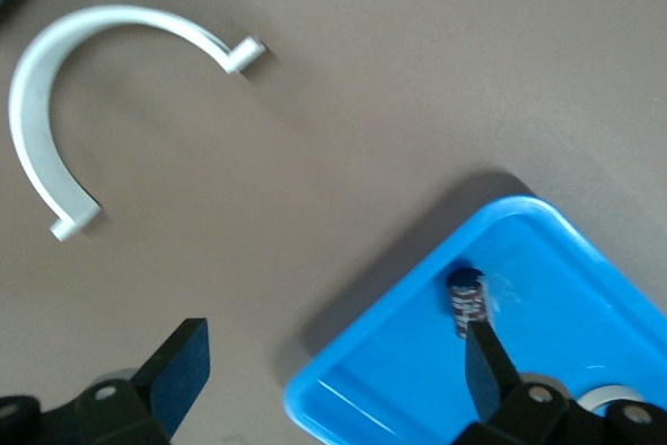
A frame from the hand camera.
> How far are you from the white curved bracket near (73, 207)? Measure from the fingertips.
239 mm
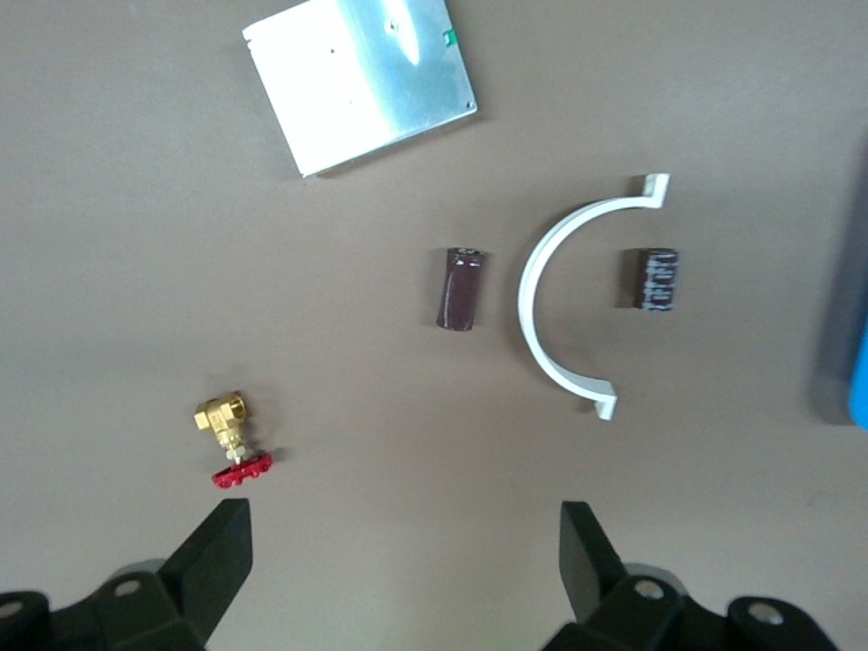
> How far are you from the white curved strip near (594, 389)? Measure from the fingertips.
303 mm
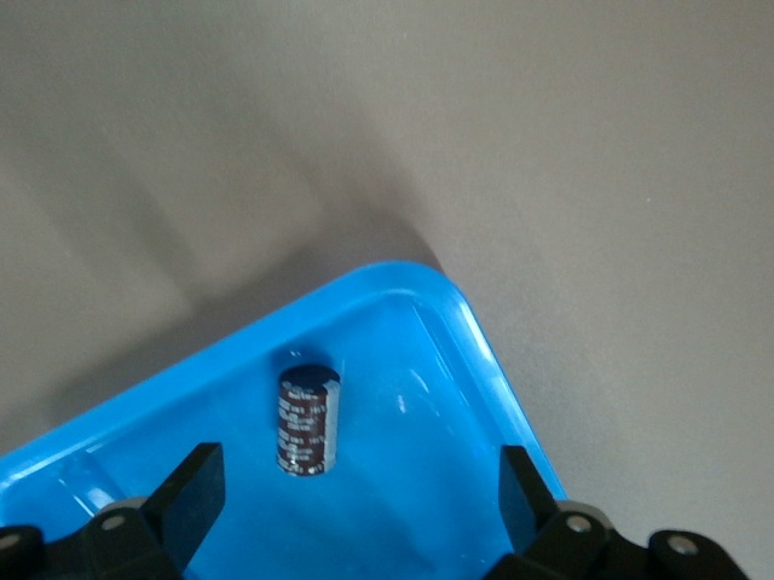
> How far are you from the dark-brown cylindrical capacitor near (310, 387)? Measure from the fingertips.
59 mm
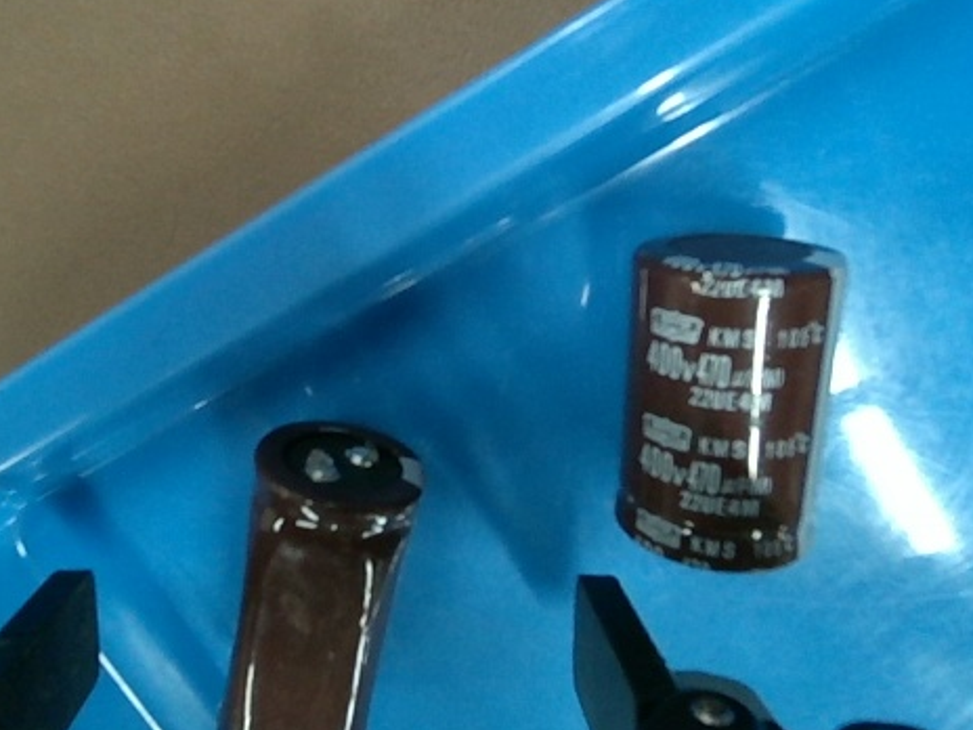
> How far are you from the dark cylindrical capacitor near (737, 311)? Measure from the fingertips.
101 mm
